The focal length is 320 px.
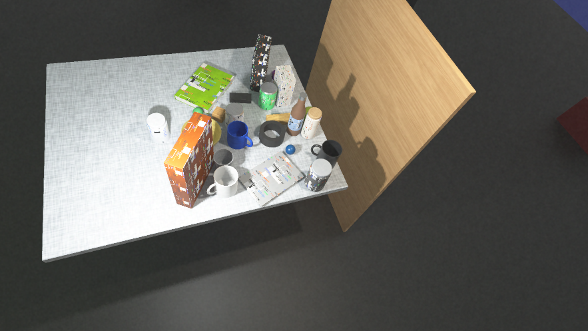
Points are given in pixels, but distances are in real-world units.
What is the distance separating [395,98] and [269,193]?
2.050 ft

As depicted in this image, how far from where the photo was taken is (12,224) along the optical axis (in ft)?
5.550

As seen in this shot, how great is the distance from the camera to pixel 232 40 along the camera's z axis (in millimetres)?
2710

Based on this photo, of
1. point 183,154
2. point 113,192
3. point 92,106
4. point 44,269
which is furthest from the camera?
point 44,269

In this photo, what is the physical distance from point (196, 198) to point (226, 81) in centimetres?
58.6

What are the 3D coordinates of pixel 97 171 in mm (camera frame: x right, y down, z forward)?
(-720, 22, 1181)

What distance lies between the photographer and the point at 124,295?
161.6 centimetres

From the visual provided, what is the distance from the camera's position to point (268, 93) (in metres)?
1.378

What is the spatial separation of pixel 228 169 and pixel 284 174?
22.9 cm

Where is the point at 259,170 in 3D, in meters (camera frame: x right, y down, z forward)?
(-0.138, 0.021, 1.287)

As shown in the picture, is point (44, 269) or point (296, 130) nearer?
point (296, 130)

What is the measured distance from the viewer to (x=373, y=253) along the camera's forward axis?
6.449 feet

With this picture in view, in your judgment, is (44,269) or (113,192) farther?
(44,269)

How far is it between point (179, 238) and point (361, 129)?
1158 millimetres

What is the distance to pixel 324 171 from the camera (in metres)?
1.200

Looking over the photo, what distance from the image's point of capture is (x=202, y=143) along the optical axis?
1.032 metres

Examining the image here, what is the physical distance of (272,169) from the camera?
1300 millimetres

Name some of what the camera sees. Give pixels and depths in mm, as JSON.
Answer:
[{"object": "mug", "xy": [224, 178], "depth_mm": 1253}, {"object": "jar", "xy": [317, 174], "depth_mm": 1190}]
